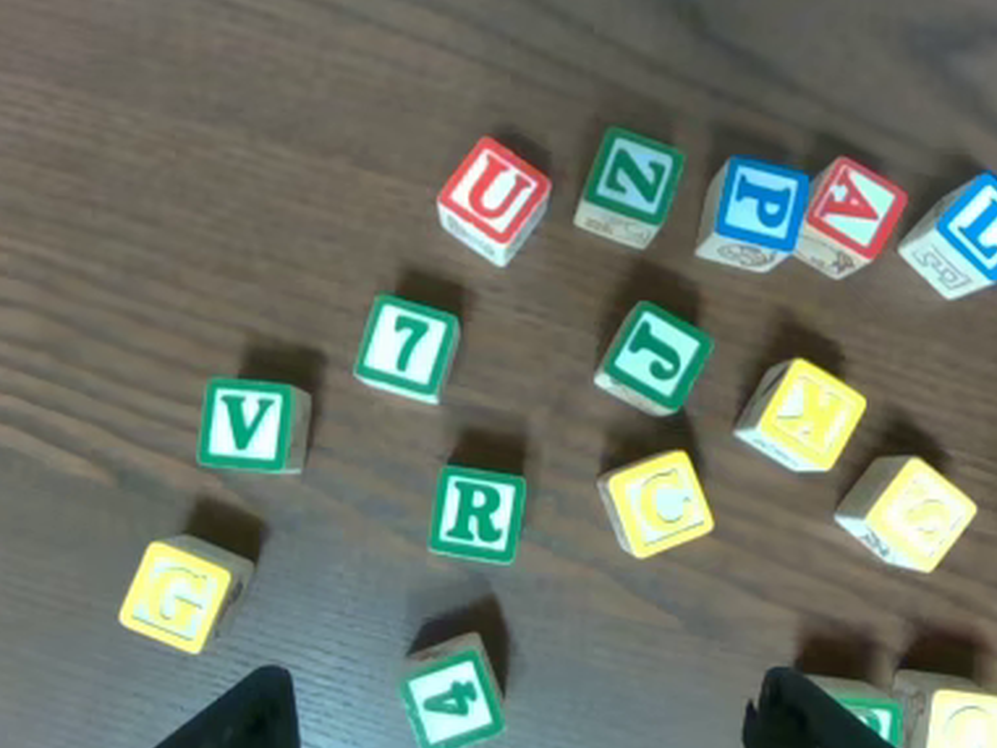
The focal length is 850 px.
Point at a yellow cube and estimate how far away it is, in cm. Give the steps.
Location: (652, 490)
Edge pixels: (610, 521), (699, 488)
Apparent size = sqrt((699 - 610)**2 + (521 - 488)**2) = 95 px
Physical size ~ 3.2 cm
Depth = focal length * physical size / apparent size = 850 * 3.2 / 95 = 28.6 cm
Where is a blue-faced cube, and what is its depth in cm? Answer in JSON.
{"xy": [966, 244], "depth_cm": 30.1}
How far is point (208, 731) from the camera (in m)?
0.08
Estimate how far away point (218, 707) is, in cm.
8.2
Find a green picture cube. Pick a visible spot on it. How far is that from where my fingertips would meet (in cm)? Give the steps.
Where the fingertips would meet: at (508, 717), depth ~ 9.5 cm
Green picture cube: at (472, 524), depth ~ 28.9 cm
Forward = object depth - fingertip depth = 28.9 - 9.5 = 19.4 cm
Right of the fingertips ~ -1.4 cm
Down from the fingertips ~ 0.3 cm
Distance = sqrt(forward**2 + right**2 + down**2) = sqrt(19.4**2 + (-1.4)**2 + 0.3**2) = 19.5 cm
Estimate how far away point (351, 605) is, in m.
0.32
